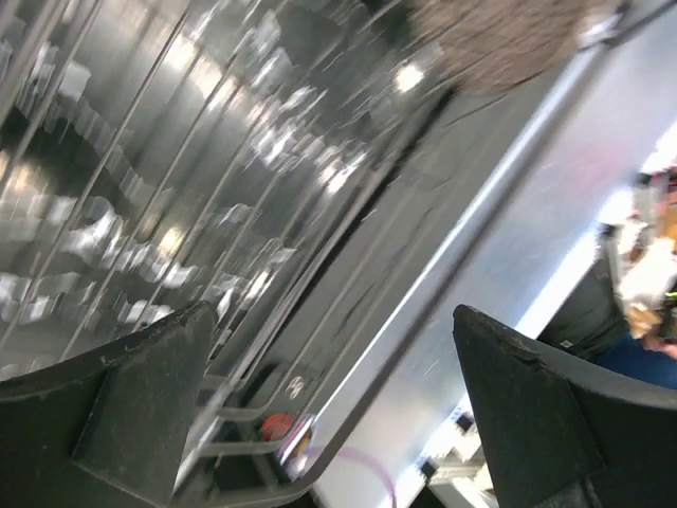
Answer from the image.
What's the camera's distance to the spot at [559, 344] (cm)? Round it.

96 centimetres

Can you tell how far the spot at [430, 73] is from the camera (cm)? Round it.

33 centimetres

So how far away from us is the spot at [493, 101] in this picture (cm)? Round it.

39 centimetres

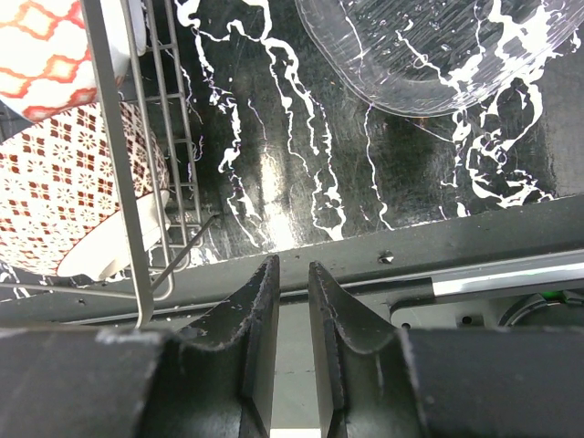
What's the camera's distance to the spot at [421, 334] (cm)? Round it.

3 centimetres

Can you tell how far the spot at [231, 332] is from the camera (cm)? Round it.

8 centimetres

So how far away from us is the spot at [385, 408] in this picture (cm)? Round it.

3 centimetres

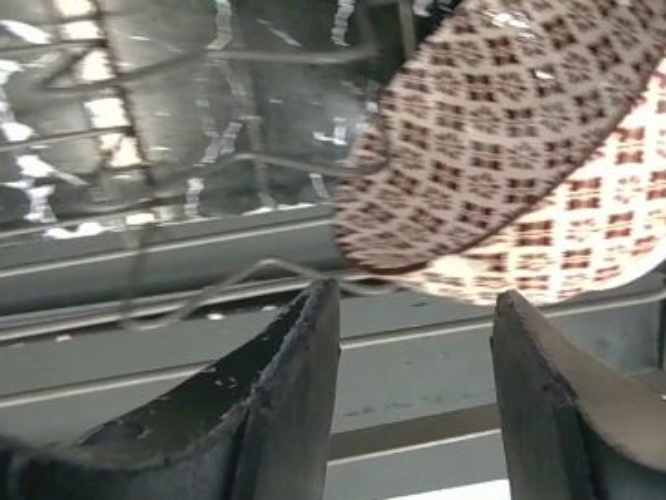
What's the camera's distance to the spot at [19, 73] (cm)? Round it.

26 centimetres

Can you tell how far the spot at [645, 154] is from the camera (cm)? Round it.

13 centimetres

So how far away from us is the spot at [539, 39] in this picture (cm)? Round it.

22 centimetres

